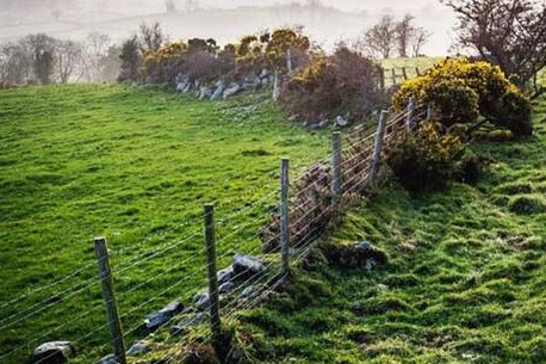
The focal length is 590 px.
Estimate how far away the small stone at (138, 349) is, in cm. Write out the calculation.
Edge pixels: (126, 351), (150, 344)
Real span ~ 35.9 cm
Apparent span = sqrt((150 - 126)**2 + (351 - 344)**2) = 25 px
Distance from the camera = focal length * real span / apparent span = 590 * 35.9 / 25 = 847.2 cm
